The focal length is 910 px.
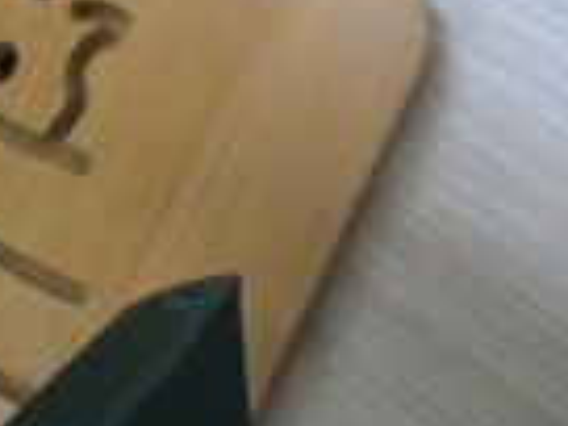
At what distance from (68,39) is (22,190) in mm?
21

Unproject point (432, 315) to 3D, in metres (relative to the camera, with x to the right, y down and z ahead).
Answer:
(0.019, 0.013, 0.117)

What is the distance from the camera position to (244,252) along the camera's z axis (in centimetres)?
12.0

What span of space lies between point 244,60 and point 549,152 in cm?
4.1

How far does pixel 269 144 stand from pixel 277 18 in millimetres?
17

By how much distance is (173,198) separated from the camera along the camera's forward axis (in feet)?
0.409

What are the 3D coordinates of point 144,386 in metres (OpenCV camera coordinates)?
(-0.011, 0.014, 0.075)

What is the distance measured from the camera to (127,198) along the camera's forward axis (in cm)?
12.7

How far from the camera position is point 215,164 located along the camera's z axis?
12.3cm

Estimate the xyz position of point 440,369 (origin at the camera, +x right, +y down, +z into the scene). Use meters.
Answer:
(0.020, 0.020, 0.115)

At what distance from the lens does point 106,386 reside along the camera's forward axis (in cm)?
7.5

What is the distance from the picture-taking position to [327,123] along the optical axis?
0.118 metres

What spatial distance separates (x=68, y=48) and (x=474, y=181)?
0.058 meters

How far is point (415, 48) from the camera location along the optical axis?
0.382 feet

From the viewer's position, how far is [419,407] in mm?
116

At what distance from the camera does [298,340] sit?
12.2 centimetres

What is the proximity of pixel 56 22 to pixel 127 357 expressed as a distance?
69 millimetres

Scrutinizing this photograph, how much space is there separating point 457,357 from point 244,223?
3.2 centimetres
